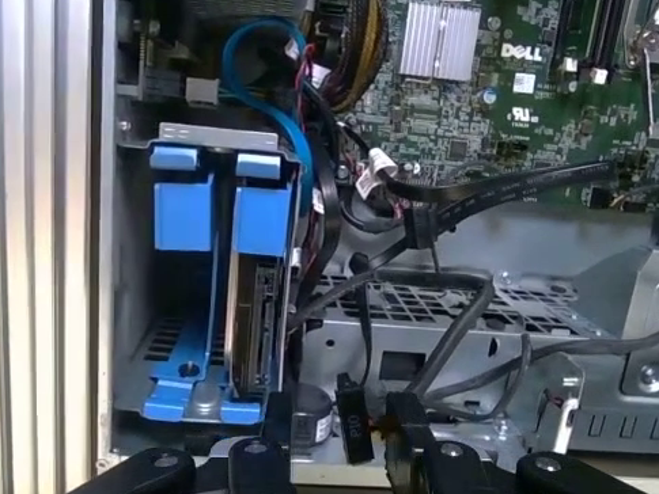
Q1. Which lies at the greater depth: the spot at x=553, y=232 or the disk at x=254, y=310?
A1. the spot at x=553, y=232

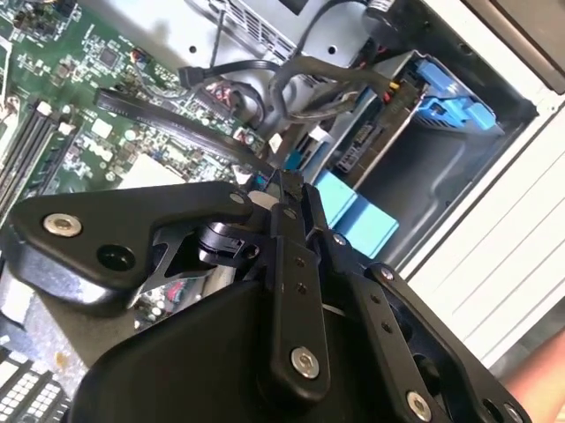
Q2. Which lies at the greater depth: the spot at x=473, y=283 or the spot at x=368, y=270?
A2. the spot at x=473, y=283

